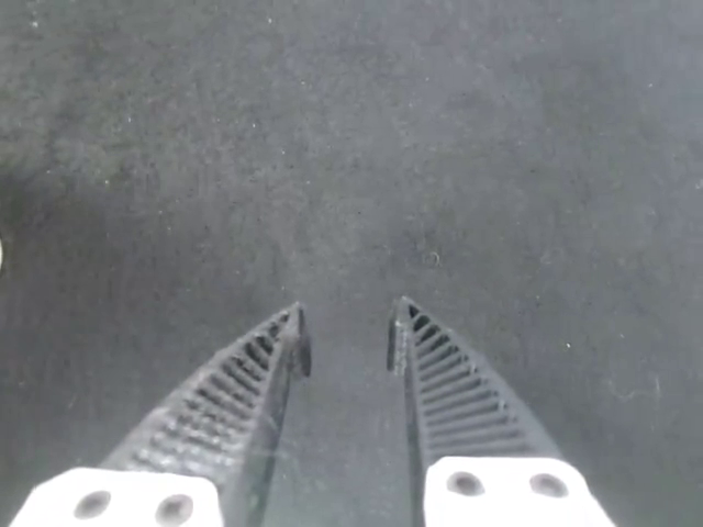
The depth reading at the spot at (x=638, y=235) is 0.19 m.
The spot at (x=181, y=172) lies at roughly 0.19 m from the camera.
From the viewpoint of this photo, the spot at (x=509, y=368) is 0.18 m away.
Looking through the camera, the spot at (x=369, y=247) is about 0.18 m away.
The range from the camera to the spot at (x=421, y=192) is 0.19 m.
